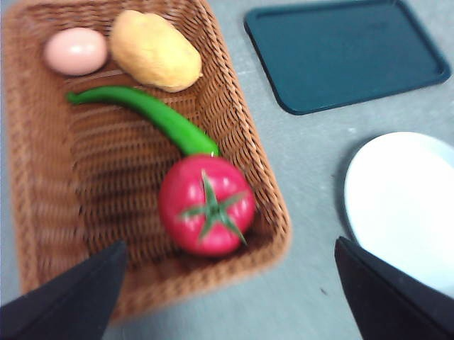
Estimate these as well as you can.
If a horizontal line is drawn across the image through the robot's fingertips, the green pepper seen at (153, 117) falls above it.
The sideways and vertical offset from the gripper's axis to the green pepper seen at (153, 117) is 76 mm to the left and 11 mm up.
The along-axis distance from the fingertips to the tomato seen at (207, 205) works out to 111 mm.
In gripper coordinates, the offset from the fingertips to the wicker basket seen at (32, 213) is 144 mm to the left, 39 mm down and 101 mm forward.
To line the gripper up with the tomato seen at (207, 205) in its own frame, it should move 20 mm to the left and 38 mm down.
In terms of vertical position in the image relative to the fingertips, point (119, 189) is further up.
